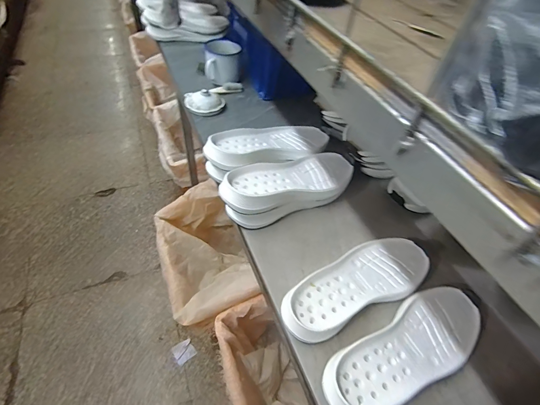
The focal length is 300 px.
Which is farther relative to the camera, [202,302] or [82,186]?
[82,186]

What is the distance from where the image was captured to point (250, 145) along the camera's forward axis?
628 mm

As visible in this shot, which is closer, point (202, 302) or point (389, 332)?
point (389, 332)

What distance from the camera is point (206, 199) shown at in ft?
3.787

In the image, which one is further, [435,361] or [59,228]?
[59,228]

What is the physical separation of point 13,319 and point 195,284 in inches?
36.91

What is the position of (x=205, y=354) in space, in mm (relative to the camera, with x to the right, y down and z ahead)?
(-280, 658, 1282)

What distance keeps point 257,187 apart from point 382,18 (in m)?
0.357

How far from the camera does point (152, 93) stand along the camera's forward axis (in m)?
1.725

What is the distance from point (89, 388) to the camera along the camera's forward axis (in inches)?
46.36

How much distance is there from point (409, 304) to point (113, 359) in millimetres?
1275

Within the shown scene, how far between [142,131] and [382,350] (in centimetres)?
226.9

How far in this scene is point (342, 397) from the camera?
1.210ft

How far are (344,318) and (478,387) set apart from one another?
0.211 m

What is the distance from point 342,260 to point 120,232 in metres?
1.520

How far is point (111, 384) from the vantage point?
3.914 feet

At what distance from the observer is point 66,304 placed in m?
1.390

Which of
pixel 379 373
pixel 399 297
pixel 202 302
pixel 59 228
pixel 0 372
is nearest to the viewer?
pixel 379 373

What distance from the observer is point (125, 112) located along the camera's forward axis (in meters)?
2.436

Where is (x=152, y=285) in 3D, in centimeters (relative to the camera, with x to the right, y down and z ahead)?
(-59.1, 41.7, 148.4)

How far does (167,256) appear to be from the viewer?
3.421 ft

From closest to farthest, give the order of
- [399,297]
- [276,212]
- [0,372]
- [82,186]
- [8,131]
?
[399,297], [276,212], [0,372], [82,186], [8,131]

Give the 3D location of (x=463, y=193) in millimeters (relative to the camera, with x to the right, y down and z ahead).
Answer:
(86, -4, 132)
